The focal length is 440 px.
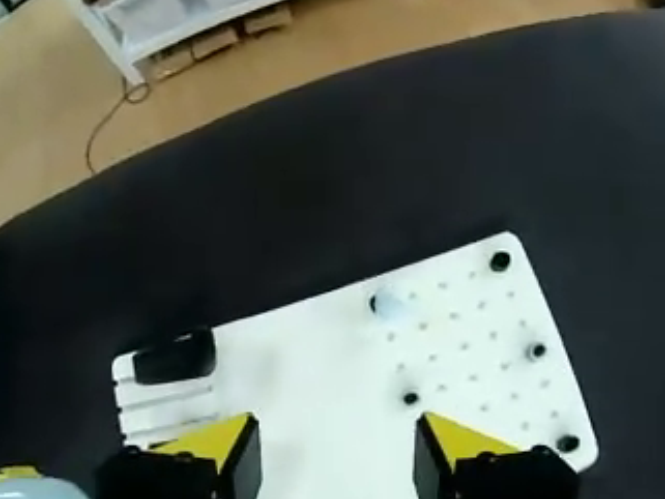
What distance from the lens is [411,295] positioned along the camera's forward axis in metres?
0.267

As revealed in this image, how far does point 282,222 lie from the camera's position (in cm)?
31.3

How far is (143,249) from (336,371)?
0.184 metres

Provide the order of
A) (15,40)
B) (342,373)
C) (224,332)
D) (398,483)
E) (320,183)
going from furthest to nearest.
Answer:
(15,40) → (320,183) → (224,332) → (342,373) → (398,483)

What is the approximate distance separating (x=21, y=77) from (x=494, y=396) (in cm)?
266.8

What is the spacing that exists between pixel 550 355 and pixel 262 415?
18.0cm

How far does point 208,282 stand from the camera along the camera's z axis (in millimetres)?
306

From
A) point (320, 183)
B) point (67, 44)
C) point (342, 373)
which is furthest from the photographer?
point (67, 44)

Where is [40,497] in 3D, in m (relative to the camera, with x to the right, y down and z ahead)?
(-0.090, 0.074, 0.095)

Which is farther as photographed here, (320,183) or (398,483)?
(320,183)

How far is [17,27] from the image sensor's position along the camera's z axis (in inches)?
85.41

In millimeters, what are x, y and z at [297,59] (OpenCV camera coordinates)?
(-125, -657, 1410)

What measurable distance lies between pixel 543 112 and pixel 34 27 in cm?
305.0

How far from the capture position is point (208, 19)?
4.512ft

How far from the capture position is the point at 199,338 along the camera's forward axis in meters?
0.251

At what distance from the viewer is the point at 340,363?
25.9 centimetres

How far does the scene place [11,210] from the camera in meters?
1.477

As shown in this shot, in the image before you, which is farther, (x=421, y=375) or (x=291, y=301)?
(x=291, y=301)

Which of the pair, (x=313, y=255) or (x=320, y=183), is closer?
(x=313, y=255)

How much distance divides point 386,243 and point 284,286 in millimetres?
74

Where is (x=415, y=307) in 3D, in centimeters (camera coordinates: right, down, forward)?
(5.0, 3.5, 26.4)

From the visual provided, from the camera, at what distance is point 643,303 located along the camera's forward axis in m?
0.239

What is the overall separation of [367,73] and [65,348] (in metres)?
0.344
